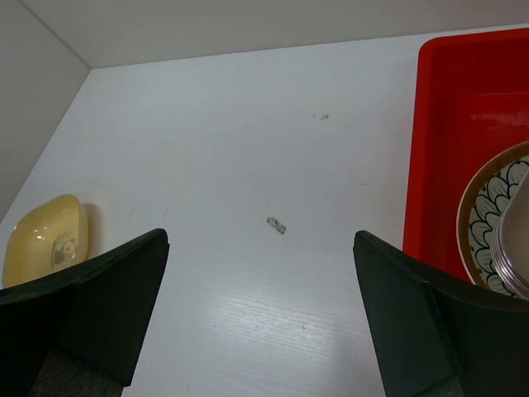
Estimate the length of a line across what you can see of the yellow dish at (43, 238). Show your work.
Physical size ~ 13.8 cm
Edge pixels: (5, 253), (88, 222)
Size in pixels = sqrt((88 - 5)**2 + (253 - 222)**2) = 89 px
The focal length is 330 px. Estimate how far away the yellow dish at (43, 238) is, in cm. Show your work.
Distance = focal length * physical size / size in pixels = 330 * 13.8 / 89 = 51.2 cm
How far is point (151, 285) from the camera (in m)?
0.130
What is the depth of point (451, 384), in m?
0.071
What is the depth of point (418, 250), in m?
0.261
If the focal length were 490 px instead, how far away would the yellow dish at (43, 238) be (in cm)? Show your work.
Distance = focal length * physical size / size in pixels = 490 * 13.8 / 89 = 76.0 cm
